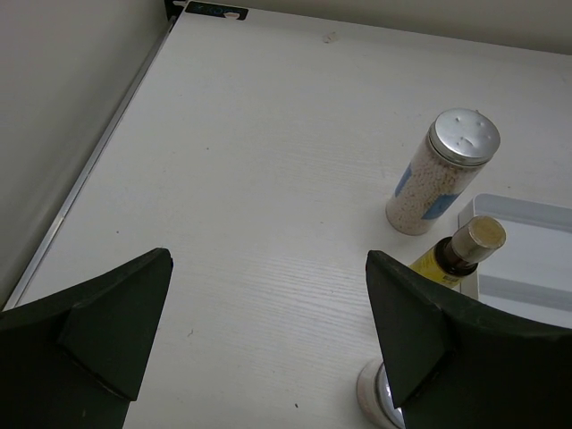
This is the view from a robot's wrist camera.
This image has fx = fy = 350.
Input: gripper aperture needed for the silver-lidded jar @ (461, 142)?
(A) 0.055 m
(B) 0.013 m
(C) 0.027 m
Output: (A) 0.055 m
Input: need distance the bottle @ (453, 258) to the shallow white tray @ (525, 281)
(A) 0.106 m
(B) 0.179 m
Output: (B) 0.179 m
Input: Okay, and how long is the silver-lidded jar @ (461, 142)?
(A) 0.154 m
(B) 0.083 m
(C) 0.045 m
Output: (A) 0.154 m
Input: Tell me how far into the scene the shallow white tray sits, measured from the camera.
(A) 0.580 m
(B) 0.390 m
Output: (B) 0.390 m
